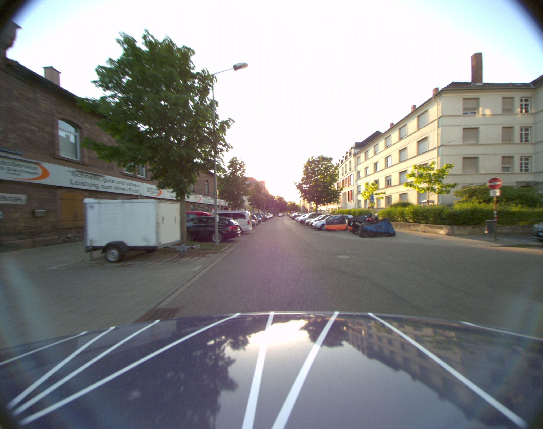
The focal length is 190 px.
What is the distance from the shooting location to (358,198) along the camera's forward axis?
39.8m

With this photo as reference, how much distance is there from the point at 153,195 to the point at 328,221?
1500 cm

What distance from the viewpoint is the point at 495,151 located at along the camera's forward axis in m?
19.6

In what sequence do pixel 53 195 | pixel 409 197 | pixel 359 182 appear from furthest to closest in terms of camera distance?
pixel 359 182, pixel 409 197, pixel 53 195

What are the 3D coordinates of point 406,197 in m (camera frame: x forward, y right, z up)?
(25.60, 17.97, 2.51)

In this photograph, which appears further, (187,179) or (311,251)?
(187,179)

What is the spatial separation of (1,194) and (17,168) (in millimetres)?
1189

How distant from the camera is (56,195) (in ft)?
30.8

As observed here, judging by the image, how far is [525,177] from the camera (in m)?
19.6

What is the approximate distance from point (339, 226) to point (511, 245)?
933cm

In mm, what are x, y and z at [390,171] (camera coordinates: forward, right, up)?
(28663, 17718, 6796)

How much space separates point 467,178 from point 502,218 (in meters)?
11.4

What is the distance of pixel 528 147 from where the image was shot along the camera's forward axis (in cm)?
1951

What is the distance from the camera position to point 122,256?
604 cm

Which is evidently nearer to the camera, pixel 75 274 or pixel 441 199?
pixel 75 274

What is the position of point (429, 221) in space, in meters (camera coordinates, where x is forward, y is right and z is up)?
(12.92, 10.67, -0.34)

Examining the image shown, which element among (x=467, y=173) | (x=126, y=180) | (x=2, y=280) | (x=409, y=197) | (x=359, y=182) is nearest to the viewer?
(x=2, y=280)

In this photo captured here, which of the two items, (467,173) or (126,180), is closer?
(126,180)

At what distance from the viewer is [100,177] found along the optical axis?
11384 millimetres

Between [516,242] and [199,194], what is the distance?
26.9 meters

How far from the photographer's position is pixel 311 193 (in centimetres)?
2491

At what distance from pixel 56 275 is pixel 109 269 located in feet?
3.87

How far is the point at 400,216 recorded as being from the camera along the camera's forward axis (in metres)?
15.8
